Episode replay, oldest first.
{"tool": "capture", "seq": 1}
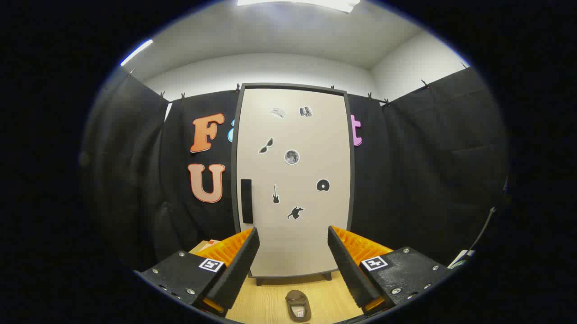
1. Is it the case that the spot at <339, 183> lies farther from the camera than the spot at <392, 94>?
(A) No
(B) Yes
(A)
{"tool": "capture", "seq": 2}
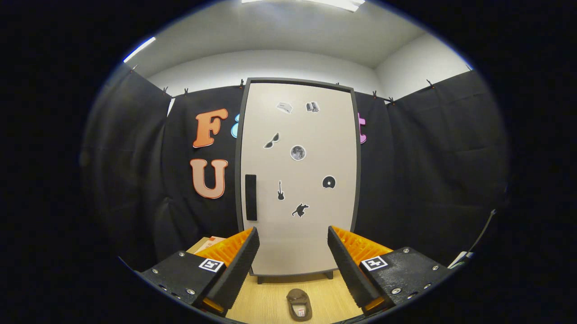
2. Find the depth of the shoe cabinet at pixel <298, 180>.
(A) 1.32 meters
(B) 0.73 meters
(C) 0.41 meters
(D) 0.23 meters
(C)
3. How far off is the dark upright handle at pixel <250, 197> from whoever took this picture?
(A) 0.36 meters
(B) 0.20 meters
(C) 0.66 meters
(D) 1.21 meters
(A)
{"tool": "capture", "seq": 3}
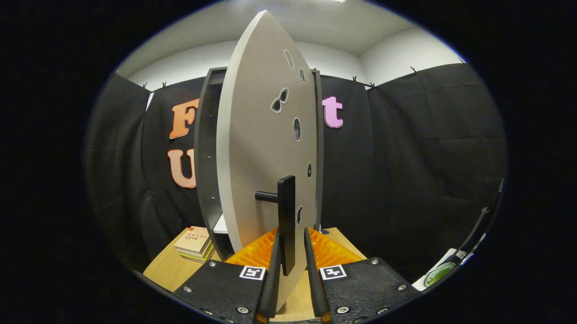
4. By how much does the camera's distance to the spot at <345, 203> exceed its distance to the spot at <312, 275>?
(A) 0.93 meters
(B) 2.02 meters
(A)
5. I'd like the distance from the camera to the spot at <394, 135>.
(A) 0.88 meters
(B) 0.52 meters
(A)
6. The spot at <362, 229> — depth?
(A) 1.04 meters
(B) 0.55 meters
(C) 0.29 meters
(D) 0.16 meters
(A)
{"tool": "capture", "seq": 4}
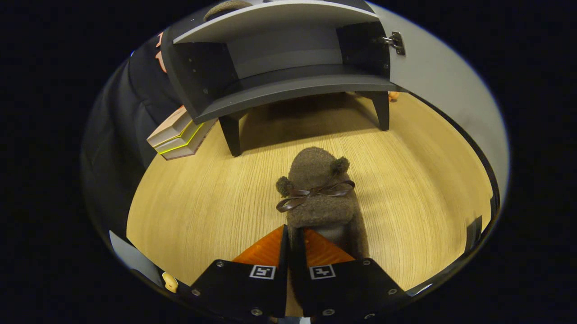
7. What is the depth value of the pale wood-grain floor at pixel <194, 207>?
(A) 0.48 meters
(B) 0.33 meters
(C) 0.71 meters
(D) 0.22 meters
(D)
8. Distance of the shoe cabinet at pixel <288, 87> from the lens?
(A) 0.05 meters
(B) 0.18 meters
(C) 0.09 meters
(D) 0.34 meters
(B)
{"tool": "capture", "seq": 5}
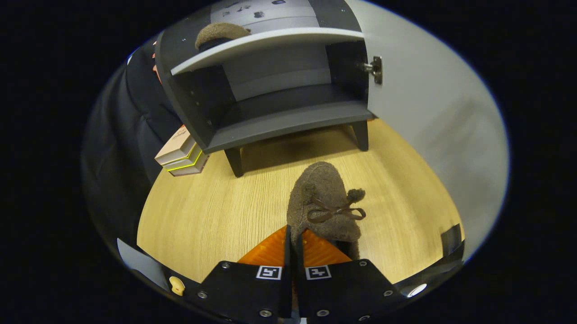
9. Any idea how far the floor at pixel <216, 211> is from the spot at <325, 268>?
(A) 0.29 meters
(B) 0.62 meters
(A)
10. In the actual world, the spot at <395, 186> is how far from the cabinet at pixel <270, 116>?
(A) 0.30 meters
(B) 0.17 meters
(A)
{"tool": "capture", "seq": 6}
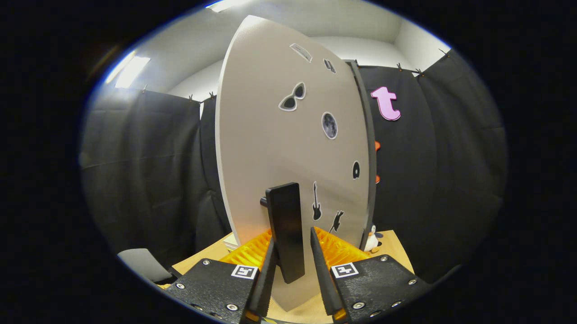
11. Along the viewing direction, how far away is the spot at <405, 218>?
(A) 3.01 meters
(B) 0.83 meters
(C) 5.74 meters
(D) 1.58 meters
(B)
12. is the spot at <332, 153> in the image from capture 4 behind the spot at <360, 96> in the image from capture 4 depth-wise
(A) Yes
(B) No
(B)
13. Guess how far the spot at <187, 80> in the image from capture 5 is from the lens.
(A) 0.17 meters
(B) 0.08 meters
(A)
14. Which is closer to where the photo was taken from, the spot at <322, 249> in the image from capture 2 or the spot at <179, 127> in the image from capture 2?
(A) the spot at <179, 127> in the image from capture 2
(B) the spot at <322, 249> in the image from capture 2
(B)
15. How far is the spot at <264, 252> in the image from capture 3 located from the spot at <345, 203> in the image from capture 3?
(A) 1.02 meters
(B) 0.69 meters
(A)
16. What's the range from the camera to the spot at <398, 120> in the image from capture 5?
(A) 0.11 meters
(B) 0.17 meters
(B)
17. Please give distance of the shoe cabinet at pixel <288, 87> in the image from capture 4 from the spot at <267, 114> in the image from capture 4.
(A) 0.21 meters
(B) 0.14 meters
(A)
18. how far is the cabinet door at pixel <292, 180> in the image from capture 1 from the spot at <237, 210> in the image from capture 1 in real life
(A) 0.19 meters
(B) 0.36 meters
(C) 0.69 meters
(A)
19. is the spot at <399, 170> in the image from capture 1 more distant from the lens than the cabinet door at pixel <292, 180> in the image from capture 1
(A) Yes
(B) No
(A)
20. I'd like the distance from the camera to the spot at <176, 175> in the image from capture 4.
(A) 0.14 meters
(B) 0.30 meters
(B)
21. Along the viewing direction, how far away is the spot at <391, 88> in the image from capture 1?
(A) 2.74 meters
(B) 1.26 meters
(B)
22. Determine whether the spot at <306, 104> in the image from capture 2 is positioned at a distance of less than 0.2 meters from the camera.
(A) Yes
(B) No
(B)
